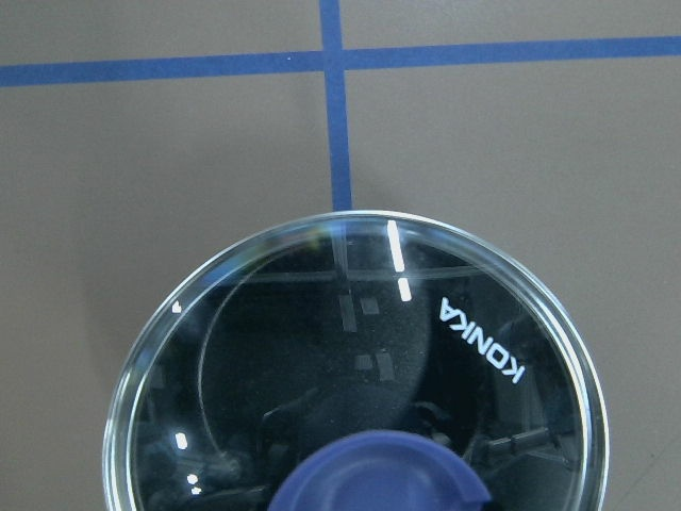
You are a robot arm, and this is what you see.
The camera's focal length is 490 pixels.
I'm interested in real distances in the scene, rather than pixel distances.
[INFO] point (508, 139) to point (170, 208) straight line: 0.18 metres.
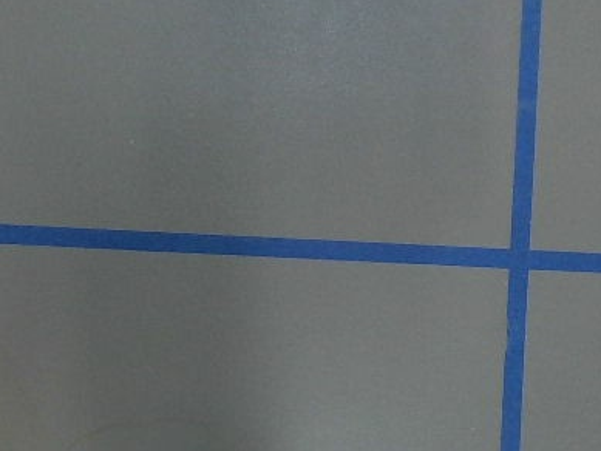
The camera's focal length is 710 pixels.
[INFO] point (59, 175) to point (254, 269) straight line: 0.11 metres.
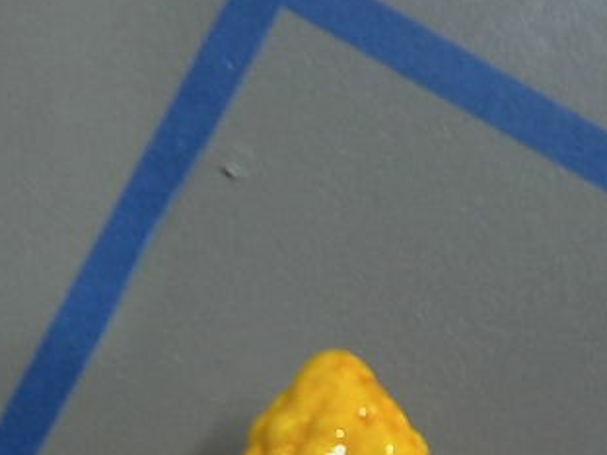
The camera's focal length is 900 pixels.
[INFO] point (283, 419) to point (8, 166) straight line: 0.08 metres.
